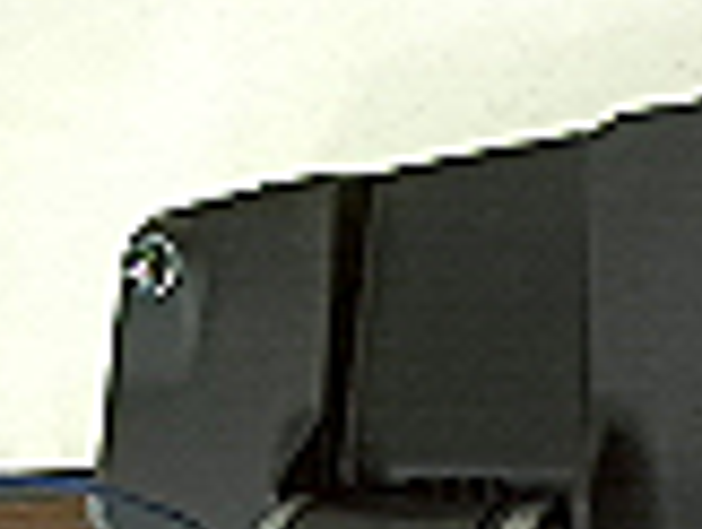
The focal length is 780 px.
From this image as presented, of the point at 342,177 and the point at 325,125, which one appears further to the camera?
the point at 325,125

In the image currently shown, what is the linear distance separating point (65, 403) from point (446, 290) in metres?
0.766

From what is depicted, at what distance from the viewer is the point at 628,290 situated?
0.445m

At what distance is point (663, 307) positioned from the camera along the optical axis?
1.421ft

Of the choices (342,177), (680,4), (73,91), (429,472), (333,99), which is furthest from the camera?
(73,91)

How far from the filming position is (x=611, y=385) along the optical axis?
43.6 centimetres

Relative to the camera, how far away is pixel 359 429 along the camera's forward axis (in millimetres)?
560

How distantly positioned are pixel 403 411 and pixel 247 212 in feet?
0.686

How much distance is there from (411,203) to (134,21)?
0.717 meters

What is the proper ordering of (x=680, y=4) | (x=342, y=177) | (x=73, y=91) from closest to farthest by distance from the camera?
(x=342, y=177), (x=680, y=4), (x=73, y=91)

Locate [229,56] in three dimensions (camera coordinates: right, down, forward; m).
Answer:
(-0.154, -0.269, 1.047)

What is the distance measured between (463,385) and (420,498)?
0.332ft

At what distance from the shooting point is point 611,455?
16.75 inches

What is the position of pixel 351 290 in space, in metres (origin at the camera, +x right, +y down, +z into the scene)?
(0.001, 0.020, 0.589)

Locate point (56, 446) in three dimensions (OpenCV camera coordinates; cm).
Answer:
(-41.4, 26.0, 113.8)

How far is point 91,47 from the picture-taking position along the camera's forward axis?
3.950 ft

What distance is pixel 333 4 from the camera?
96.8 centimetres

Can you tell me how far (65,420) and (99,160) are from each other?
37.2 cm

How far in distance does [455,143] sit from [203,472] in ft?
1.475

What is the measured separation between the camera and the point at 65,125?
1214 millimetres

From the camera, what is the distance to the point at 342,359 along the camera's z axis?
0.569m

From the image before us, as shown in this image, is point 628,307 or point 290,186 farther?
point 290,186

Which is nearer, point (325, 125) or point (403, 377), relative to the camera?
point (403, 377)
